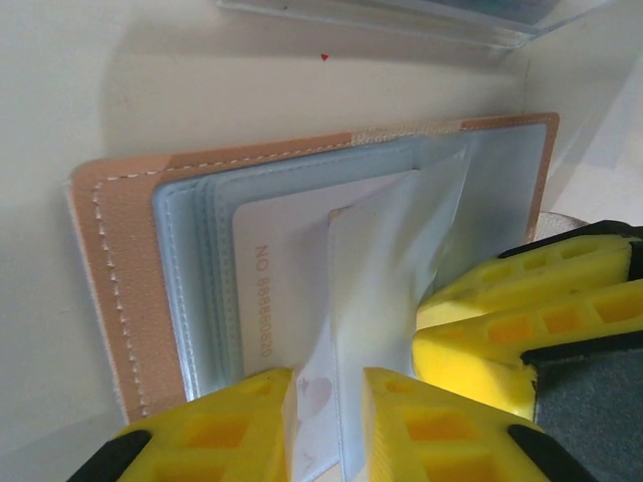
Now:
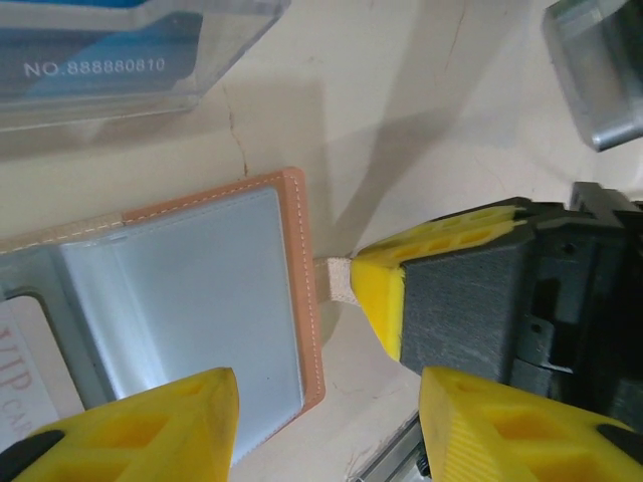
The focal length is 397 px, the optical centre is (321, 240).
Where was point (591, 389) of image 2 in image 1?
out of view
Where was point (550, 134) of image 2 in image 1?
out of view
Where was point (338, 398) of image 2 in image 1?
hidden
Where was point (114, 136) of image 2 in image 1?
[470, 57]
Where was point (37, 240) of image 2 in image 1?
[410, 133]
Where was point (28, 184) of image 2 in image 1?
[421, 83]
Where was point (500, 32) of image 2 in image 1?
out of view
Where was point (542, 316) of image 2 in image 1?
out of view
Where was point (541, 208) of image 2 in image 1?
moved
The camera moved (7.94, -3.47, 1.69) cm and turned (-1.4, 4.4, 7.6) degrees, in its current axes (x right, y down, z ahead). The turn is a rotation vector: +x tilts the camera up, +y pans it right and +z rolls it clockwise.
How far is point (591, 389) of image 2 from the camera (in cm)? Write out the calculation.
Match in image 1: out of view, so can't triangulate
Estimated depth: about 10.2 cm
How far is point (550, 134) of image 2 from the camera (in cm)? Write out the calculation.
Match in image 1: out of view, so can't triangulate
Estimated depth: about 31.5 cm
